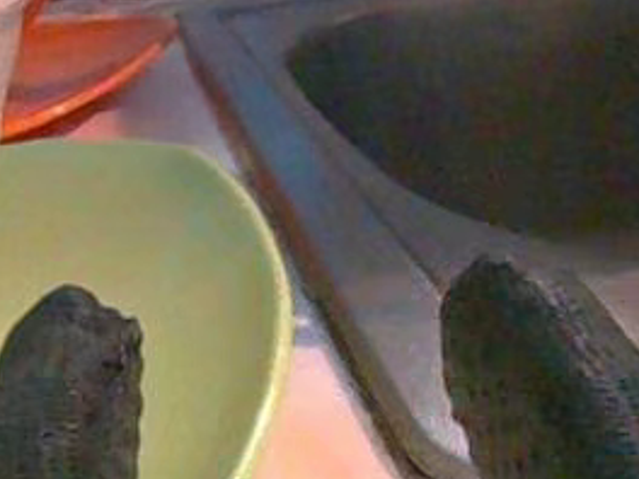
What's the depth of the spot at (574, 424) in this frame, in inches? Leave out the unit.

3.0

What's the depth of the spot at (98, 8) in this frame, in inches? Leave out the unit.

20.7

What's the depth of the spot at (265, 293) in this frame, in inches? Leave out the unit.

6.9

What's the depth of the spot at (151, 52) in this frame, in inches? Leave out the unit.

13.6

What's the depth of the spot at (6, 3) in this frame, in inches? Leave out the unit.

4.6

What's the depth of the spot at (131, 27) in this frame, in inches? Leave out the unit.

15.8

